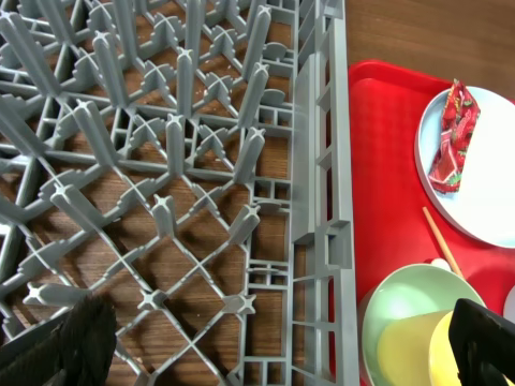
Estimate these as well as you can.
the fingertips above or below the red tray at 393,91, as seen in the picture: below
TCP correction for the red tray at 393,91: right by 123 mm; up by 5 mm
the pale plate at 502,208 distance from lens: 373 mm
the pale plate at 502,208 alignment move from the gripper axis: right by 238 mm; down by 106 mm
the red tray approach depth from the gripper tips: 327 mm
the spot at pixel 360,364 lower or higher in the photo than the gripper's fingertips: lower
